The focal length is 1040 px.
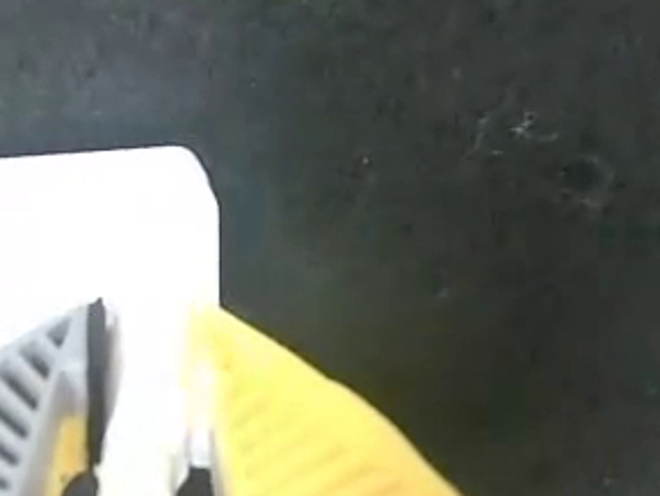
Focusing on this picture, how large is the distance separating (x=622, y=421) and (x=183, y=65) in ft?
0.33

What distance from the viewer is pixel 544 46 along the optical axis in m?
0.16

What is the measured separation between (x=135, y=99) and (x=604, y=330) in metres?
0.09

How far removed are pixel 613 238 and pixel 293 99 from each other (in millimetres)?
58

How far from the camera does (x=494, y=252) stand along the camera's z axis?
0.563 ft

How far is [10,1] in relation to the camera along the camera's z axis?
138mm

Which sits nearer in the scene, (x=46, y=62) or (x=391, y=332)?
(x=46, y=62)

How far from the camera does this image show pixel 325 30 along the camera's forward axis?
0.493ft

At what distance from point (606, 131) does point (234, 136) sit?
0.06 metres

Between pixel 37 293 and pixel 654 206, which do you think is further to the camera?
pixel 654 206

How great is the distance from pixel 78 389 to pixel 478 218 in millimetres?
76

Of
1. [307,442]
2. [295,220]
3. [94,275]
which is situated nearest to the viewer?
[307,442]

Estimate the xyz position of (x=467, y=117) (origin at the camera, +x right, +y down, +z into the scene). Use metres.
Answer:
(0.020, -0.020, 0.161)

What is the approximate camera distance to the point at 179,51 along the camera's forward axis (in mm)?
146

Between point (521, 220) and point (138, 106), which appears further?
point (521, 220)

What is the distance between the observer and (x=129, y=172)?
141 mm

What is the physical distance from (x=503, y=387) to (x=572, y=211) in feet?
0.11

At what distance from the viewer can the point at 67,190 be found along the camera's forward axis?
13.8cm

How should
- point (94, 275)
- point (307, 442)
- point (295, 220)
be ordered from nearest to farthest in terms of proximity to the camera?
point (307, 442) → point (94, 275) → point (295, 220)

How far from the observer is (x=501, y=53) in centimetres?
15.8

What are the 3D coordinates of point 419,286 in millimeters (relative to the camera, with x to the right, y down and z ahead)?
(14, 6, 171)

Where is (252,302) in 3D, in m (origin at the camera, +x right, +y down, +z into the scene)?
(-0.012, 0.009, 0.166)

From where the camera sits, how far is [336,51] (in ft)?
0.50
